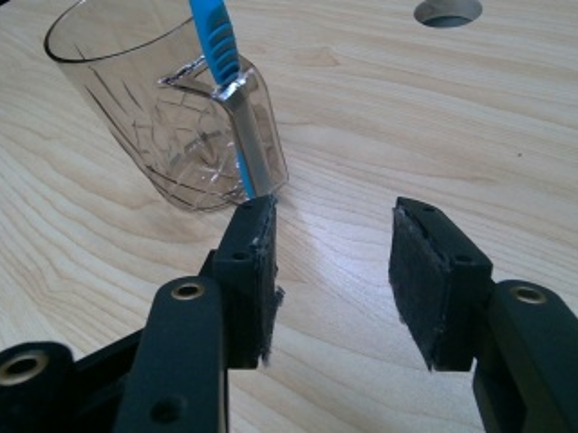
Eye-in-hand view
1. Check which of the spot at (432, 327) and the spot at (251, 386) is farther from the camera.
The spot at (251, 386).
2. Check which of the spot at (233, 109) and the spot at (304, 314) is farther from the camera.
The spot at (304, 314).
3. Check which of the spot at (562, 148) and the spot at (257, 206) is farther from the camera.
The spot at (562, 148).
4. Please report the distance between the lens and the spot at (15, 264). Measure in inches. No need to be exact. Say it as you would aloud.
Nine inches.
